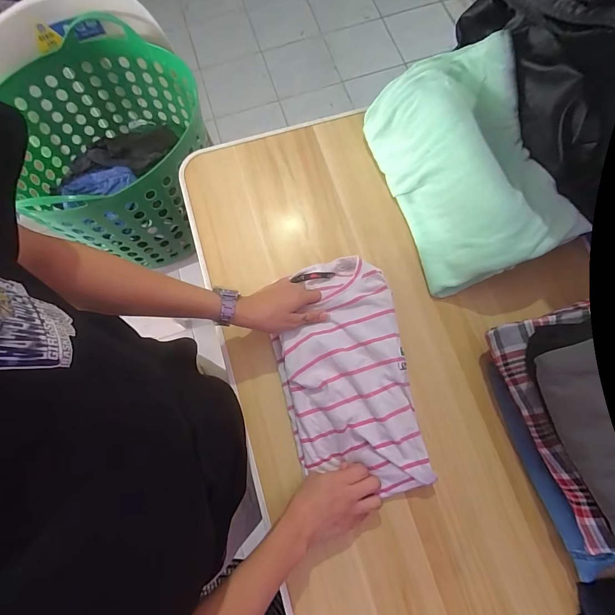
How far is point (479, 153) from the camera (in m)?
0.43
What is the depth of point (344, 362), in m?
0.44
